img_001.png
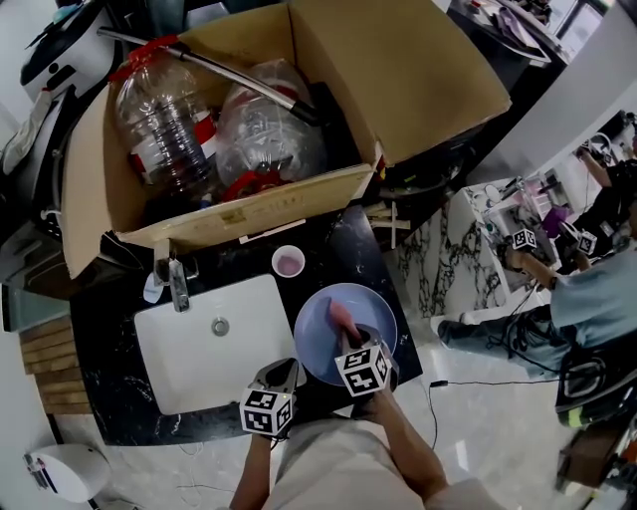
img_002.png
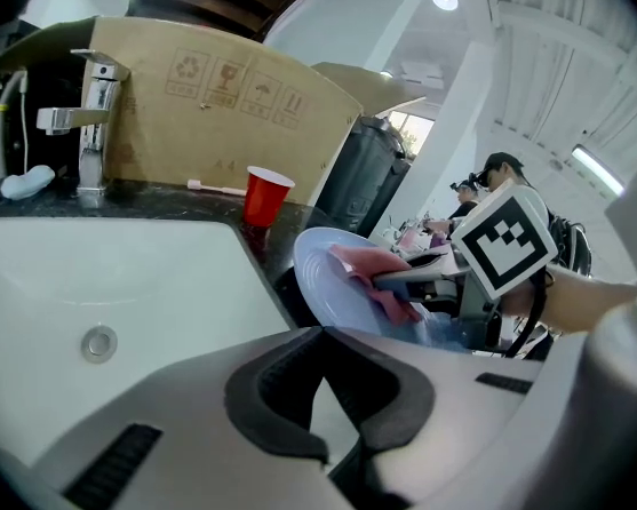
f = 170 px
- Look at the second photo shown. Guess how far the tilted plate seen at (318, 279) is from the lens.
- 20.4 cm.
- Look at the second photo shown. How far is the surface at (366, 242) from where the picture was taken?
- 32.2 cm.
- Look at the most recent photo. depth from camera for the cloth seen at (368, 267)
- 22.6 cm.
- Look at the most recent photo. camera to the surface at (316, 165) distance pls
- 38.9 cm.
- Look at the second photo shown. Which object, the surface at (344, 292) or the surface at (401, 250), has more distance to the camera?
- The surface at (401, 250).
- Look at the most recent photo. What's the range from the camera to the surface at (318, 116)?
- 28.6 cm.
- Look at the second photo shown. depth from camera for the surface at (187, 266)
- 15.2 cm.
